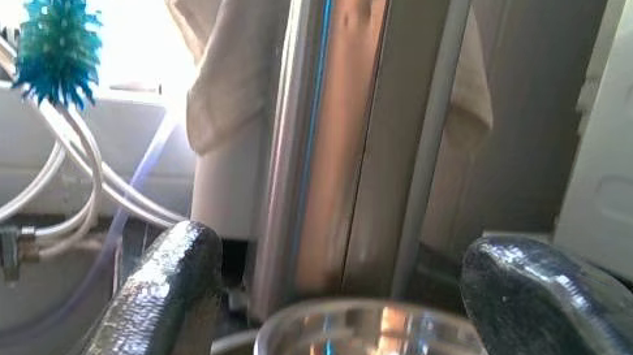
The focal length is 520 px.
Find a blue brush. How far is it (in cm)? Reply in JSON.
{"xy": [57, 59], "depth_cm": 35.5}
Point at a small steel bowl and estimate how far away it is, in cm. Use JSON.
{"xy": [318, 350], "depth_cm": 26.4}
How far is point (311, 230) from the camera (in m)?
0.334
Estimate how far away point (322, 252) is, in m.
0.338
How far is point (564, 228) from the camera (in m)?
0.490
